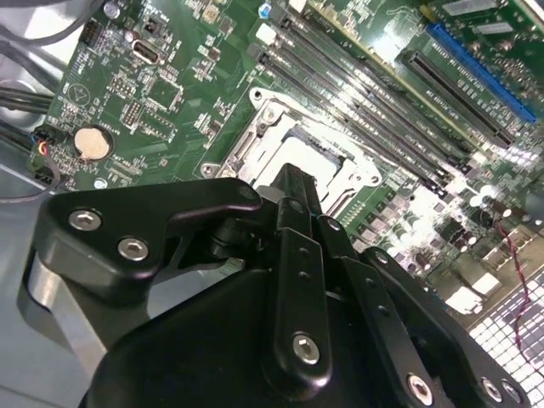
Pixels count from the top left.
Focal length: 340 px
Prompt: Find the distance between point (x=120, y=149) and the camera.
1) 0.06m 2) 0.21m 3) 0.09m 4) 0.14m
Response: 2

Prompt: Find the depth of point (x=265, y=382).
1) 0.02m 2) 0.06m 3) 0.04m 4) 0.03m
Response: 2

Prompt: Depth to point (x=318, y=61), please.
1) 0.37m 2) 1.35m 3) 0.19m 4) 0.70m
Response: 3

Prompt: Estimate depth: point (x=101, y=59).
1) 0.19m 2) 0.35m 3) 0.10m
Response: 1

